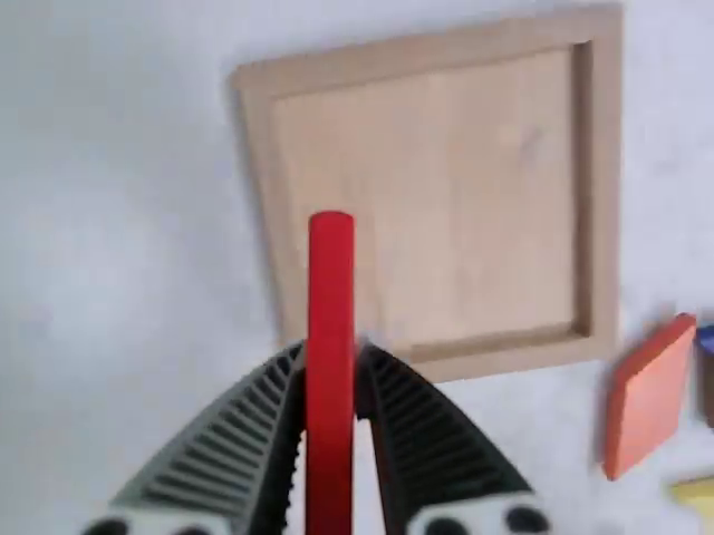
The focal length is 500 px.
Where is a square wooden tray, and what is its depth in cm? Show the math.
Pixel: (602, 167)
Edges: (425, 35), (470, 376)
Size in pixels = √((470 - 425)² + (376 - 35)²) = 344 px
Actual size ≈ 12.7 cm
Distance = focal length · actual size / size in pixels = 500 · 12.7 / 344 = 18.5 cm
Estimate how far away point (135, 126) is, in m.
0.168
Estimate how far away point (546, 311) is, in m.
0.195
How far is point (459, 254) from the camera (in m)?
0.184
